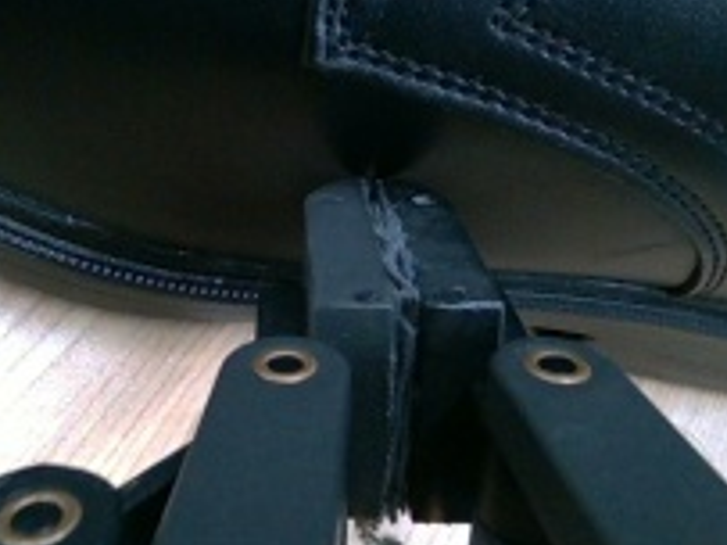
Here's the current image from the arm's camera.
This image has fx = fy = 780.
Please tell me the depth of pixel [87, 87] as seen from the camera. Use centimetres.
Roughly 9.9 cm.
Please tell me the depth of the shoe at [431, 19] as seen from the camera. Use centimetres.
Roughly 8.3 cm.
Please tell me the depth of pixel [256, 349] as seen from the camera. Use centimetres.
Roughly 7.6 cm.
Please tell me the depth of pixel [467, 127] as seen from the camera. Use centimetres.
Roughly 9.0 cm.
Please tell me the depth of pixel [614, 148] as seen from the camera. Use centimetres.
Roughly 9.4 cm.
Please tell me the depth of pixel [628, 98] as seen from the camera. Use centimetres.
Roughly 8.9 cm.
